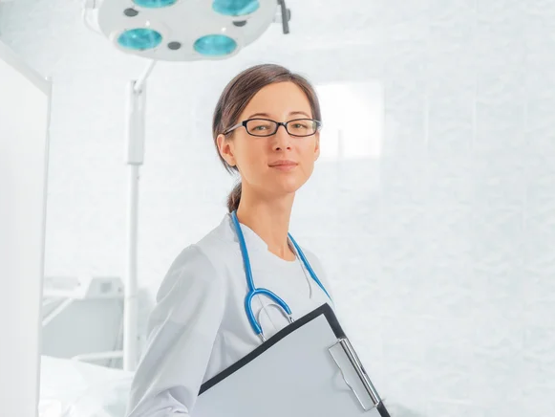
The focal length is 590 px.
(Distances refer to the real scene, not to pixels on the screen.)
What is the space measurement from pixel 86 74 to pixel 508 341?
1914 mm

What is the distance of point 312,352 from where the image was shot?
2.50ft

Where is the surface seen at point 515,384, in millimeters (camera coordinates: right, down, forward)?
(746, 549, 1837)

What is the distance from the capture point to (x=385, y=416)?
787mm

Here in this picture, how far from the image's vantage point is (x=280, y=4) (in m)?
1.21

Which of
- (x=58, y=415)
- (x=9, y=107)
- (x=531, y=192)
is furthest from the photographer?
(x=531, y=192)

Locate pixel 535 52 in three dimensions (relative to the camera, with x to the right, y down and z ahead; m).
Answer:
(0.82, -0.50, 1.86)

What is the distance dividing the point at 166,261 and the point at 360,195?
0.80 m

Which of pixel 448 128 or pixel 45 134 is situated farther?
pixel 448 128

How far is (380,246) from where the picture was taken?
1991mm

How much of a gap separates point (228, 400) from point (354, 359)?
6.7 inches

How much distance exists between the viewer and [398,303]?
6.45 feet

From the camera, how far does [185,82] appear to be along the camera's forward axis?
2285mm

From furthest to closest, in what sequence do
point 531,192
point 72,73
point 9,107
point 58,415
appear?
point 72,73
point 531,192
point 58,415
point 9,107

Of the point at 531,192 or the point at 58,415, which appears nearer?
the point at 58,415

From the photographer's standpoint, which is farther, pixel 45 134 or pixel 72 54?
pixel 72 54

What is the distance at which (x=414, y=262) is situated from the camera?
1.95 m

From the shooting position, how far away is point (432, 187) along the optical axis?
6.38ft

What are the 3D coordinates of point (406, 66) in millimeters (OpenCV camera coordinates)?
(437, -480, 1987)

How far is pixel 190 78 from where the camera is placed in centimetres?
228

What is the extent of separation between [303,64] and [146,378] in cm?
159

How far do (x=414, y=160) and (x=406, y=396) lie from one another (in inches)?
30.9

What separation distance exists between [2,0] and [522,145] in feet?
7.30
